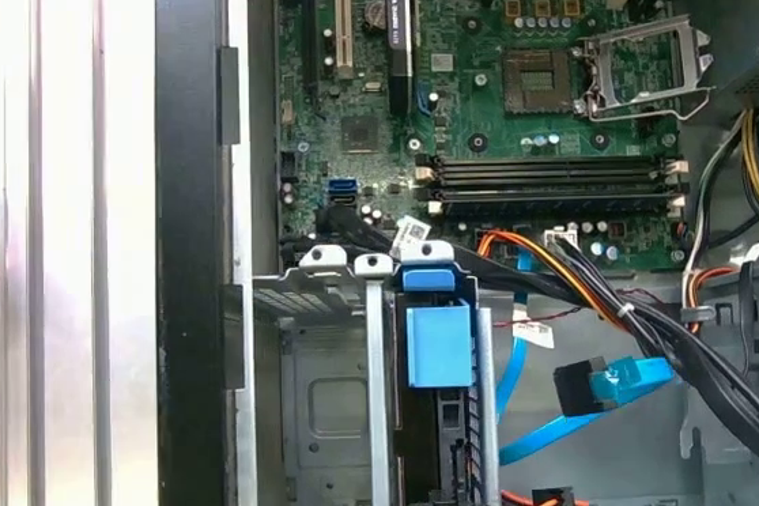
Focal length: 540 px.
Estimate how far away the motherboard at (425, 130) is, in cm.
32.9
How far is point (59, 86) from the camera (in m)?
0.340
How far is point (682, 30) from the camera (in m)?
0.312
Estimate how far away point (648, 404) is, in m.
0.336
